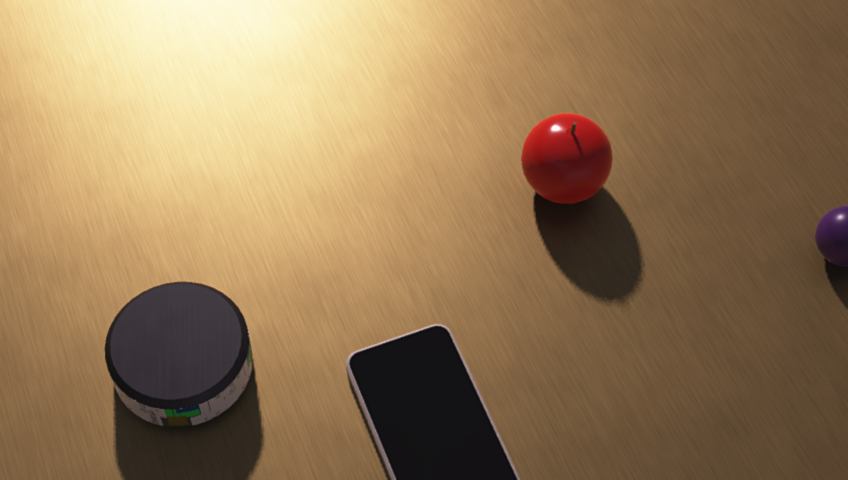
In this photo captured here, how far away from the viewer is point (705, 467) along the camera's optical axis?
0.73m

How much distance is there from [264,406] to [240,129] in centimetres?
21.2

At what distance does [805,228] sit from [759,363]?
112mm

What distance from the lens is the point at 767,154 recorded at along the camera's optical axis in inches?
33.65

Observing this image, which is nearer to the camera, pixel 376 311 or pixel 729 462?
pixel 729 462

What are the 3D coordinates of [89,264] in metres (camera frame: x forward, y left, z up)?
(0.788, 0.216, -0.016)

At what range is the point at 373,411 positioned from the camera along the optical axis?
731 millimetres

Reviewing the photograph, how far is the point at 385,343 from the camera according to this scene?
2.479ft

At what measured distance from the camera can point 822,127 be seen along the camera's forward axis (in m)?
0.87

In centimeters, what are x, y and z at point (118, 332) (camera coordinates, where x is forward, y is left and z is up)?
(72.3, 18.1, -5.5)

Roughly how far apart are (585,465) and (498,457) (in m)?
0.05

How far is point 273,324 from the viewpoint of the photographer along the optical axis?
769mm

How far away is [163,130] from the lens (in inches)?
33.37

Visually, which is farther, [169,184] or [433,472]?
[169,184]

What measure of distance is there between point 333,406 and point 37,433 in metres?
0.18

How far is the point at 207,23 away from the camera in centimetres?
90.2

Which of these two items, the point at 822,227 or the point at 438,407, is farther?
the point at 822,227
